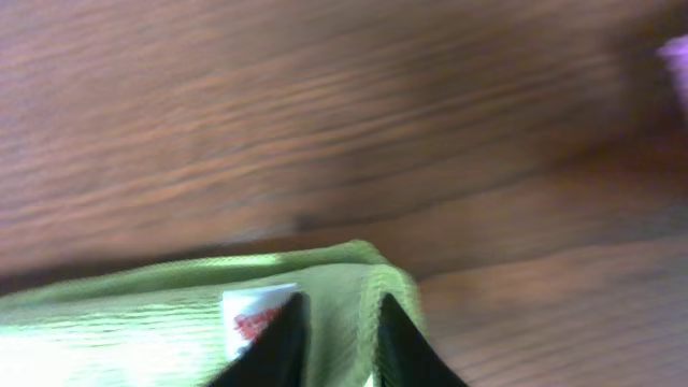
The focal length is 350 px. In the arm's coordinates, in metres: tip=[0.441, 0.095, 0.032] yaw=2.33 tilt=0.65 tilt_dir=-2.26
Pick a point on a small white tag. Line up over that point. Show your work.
Small white tag: pixel (252, 305)
Where the gripper would land: (350, 305)
Offset right in the picture ~ -0.034 m
Offset up in the picture ~ 0.001 m
Picture right, in the arm's axes = (cos(yaw), sin(yaw)) = (cos(2.33), sin(2.33)) = (-0.688, 0.725)
Picture up, in the arm's axes = (-sin(yaw), cos(yaw)) = (-0.725, -0.688)
Move = offset right * picture right + offset up * picture up = -0.034 * (-0.688, 0.725) + 0.001 * (-0.725, -0.688) = (0.023, -0.025) m
New position = tip + move = (0.441, 0.095) + (0.023, -0.025) = (0.464, 0.070) m
Length of the move = sqrt(0.023**2 + (-0.025)**2) = 0.034 m
Lined up already (within 0.02 m)? 0.034 >= 0.02, so no
